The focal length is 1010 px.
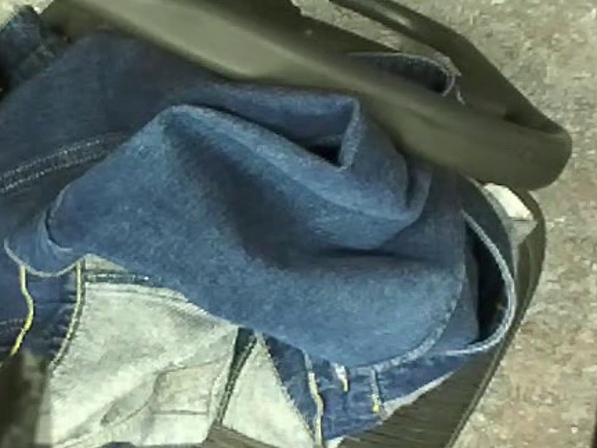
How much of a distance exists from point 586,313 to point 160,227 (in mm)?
920

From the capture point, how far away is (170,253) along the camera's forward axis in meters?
0.448

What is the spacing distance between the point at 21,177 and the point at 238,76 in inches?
6.90

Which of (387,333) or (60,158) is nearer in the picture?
(387,333)

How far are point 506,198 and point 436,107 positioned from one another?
18.9 cm

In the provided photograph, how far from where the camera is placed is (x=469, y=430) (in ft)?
4.313

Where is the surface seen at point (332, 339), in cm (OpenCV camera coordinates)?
(1.5, 5.6, 50.0)

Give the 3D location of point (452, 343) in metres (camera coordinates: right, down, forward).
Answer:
(0.081, 0.065, 0.566)

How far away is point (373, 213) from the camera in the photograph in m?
0.486

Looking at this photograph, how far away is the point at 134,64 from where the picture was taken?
1.751ft

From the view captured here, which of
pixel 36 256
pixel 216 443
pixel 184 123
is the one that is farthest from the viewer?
pixel 216 443

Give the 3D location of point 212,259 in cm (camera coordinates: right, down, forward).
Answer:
(-3.9, 1.6, 45.1)

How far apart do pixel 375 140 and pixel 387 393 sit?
0.210 m

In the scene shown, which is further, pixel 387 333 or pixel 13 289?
pixel 13 289

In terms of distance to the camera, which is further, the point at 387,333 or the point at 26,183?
the point at 26,183

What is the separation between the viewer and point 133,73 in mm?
532

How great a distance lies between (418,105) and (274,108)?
2.73 inches

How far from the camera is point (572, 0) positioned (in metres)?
1.153

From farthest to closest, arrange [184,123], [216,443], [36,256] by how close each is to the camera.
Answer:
[216,443]
[36,256]
[184,123]

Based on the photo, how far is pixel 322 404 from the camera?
2.065 feet

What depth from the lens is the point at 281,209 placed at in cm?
48.3

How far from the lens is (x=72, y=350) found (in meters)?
0.575

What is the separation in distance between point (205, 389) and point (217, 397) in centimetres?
1.6
